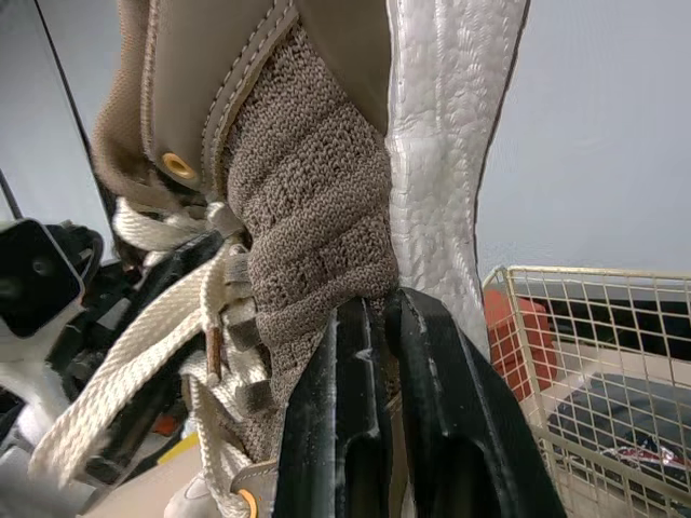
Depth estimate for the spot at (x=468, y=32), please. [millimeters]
Close to 90 millimeters.
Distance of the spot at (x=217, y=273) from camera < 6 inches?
yes
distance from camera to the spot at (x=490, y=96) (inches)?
It's about 4 inches away.
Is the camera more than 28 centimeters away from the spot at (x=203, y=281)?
no
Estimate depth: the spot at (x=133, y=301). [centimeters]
About 16 centimeters from the camera.
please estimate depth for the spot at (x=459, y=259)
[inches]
It's 4 inches away.
